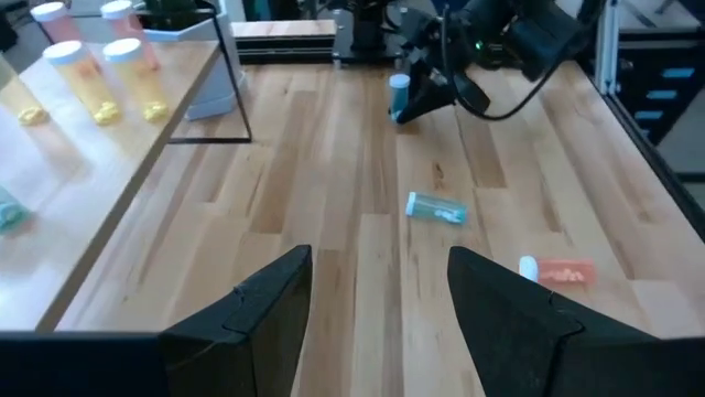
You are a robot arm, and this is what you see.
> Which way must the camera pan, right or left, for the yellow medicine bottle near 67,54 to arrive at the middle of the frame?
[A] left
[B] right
A
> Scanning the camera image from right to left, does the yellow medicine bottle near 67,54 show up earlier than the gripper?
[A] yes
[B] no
B
